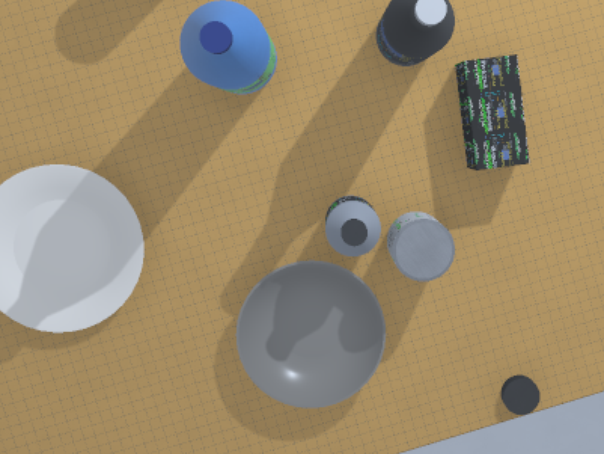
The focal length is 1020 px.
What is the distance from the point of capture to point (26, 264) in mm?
1306

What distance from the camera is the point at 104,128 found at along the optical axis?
50.85 inches

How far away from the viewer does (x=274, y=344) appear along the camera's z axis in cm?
130.9

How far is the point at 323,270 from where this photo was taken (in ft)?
4.194

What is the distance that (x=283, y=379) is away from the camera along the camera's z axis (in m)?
1.300

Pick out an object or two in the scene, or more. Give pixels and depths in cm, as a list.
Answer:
- box (491, 112): 120.1 cm
- bottle (414, 26): 103.1 cm

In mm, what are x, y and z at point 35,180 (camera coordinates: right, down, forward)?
(-324, -57, 1283)

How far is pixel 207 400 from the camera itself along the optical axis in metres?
1.323

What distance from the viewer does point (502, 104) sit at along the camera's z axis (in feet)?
3.935

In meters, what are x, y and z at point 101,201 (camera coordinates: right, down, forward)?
(-0.246, -0.032, 1.290)

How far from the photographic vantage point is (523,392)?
50.98 inches
